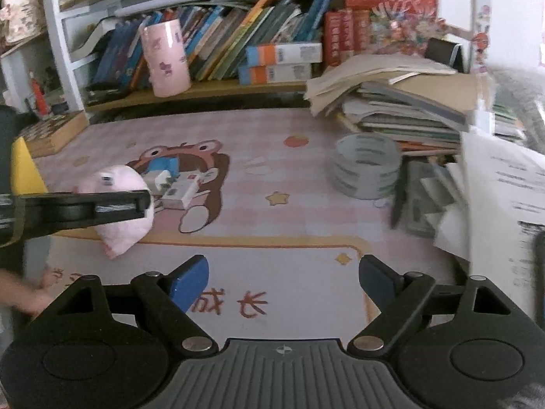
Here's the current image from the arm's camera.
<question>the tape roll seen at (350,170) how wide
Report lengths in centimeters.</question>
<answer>7.9 cm</answer>
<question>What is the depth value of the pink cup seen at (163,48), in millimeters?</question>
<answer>511 mm</answer>
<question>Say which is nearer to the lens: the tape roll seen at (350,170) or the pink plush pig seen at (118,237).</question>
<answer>the pink plush pig</answer>
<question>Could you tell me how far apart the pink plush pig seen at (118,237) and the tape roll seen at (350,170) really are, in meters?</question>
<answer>0.246 m</answer>
